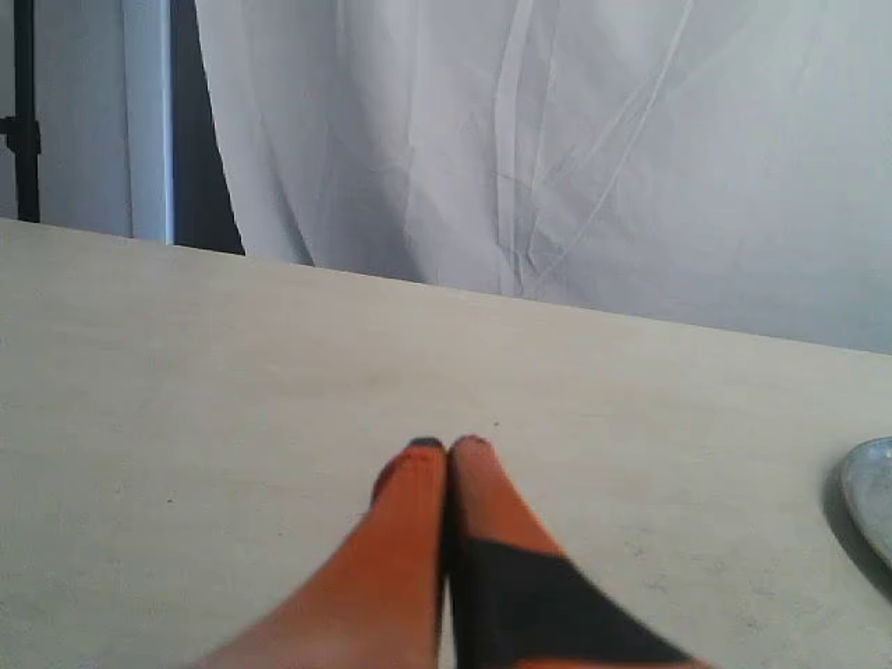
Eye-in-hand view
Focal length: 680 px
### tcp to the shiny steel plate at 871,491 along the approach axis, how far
265 mm

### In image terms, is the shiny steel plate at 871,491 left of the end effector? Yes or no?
no

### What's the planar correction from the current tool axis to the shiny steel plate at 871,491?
right by 267 mm; down by 192 mm

